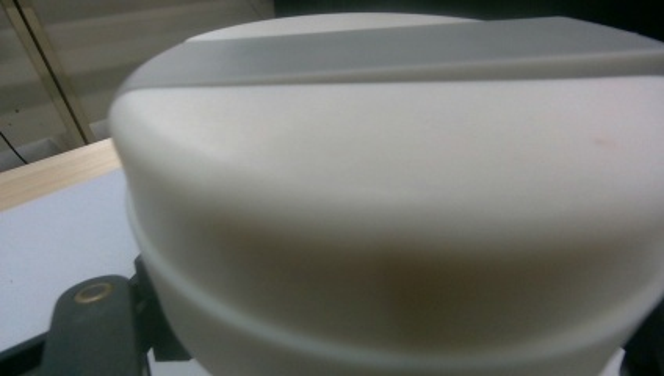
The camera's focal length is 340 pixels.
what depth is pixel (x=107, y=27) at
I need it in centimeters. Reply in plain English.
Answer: Pixel (x=107, y=27) appears at a camera distance of 114 centimeters.
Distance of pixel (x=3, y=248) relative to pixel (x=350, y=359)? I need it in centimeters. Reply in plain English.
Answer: Pixel (x=350, y=359) and pixel (x=3, y=248) sit about 26 centimeters from each other.
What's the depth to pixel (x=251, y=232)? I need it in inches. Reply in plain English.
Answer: In this image, the depth of pixel (x=251, y=232) is roughly 2 inches.
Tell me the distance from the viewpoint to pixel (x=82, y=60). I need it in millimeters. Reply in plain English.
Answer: The z-distance from the camera to pixel (x=82, y=60) is 1123 millimeters.
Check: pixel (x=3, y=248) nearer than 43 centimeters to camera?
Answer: Yes.
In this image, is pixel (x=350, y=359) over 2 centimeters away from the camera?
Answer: Yes.
